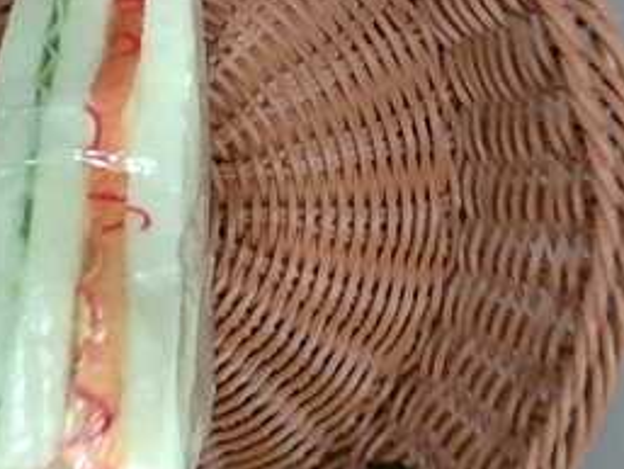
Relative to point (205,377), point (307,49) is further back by 4.1 cm.
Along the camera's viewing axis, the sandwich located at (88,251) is 21.0 cm out.
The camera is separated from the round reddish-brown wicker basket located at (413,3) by 27.5 cm.
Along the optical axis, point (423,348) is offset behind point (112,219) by 9.5 cm.
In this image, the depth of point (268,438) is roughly 31.1 cm.
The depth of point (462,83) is 28.1 cm.
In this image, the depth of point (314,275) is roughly 29.7 cm.
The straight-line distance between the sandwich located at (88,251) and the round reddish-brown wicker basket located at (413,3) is 12.6 cm.
